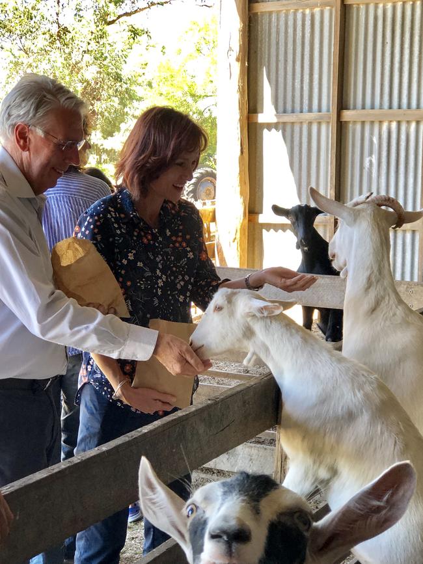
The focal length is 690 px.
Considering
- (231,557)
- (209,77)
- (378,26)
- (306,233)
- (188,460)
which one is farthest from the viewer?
(209,77)

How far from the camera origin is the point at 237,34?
9.05 meters

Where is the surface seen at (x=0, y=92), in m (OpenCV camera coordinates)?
(-5.28, -4.73, 17.31)

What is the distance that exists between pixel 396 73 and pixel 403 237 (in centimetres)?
202

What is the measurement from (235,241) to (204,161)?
19513 mm

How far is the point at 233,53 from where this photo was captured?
9.12m

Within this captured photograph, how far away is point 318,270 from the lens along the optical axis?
581 centimetres

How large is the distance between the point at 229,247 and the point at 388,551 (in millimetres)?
7538

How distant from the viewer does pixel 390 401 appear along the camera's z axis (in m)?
2.08

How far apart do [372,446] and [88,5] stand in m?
16.5

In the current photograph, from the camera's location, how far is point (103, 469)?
1662 mm

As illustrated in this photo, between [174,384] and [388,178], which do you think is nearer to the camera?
[174,384]

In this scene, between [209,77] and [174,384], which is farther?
[209,77]

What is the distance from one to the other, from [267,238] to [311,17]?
291 cm

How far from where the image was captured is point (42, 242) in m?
2.21

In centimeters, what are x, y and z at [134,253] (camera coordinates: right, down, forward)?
(-28, -11, 254)

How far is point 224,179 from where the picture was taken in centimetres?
937

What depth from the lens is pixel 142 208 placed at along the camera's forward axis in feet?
8.60

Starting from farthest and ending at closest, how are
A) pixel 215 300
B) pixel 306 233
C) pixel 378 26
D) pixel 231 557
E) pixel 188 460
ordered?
pixel 378 26 → pixel 306 233 → pixel 215 300 → pixel 188 460 → pixel 231 557

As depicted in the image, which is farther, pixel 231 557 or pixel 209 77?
pixel 209 77

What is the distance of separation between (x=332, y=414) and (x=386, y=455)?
197 mm

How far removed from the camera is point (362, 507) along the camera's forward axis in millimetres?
1286

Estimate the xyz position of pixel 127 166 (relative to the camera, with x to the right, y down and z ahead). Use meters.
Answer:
(-0.32, -0.43, 2.59)
